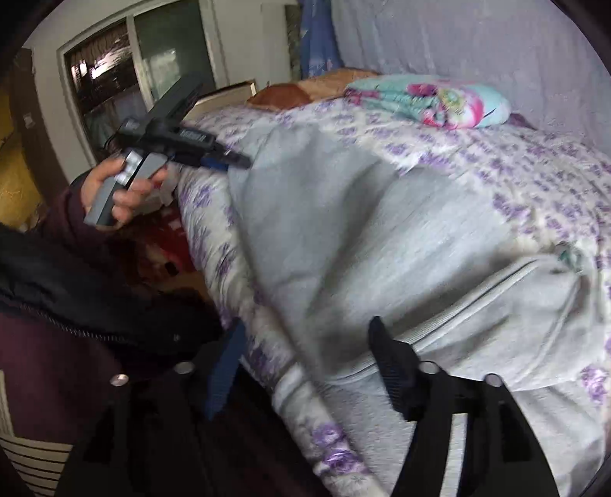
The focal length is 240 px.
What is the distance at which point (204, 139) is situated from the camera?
22.7cm

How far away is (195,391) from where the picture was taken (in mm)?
63

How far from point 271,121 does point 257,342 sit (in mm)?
618

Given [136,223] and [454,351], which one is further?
[136,223]

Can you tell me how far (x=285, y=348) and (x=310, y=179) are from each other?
0.605ft

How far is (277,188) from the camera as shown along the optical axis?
0.913 feet

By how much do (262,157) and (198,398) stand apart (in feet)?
1.023

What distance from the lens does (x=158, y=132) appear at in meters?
0.199

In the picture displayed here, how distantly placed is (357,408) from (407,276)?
0.097 m

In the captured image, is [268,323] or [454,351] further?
[268,323]

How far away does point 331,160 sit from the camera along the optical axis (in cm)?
26.9

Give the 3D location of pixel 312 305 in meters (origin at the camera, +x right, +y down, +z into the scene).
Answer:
(0.005, 0.041, 0.169)

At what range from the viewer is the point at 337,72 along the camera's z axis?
84.2 centimetres

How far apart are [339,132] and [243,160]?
0.297 m

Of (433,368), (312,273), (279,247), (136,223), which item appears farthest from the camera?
(136,223)

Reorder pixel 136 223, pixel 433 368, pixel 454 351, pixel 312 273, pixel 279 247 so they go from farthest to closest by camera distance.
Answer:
pixel 136 223 > pixel 279 247 > pixel 312 273 > pixel 454 351 > pixel 433 368

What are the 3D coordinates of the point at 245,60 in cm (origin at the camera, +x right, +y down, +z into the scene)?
(-45.3, -141.8, 133.5)

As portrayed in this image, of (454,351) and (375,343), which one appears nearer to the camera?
(375,343)

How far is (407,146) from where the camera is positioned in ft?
1.274

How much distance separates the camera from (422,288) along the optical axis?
152mm

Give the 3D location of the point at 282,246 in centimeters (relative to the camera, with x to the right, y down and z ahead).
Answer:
(-2.1, -0.2, 22.0)

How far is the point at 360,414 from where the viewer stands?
123 millimetres

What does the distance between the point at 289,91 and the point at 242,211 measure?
712mm
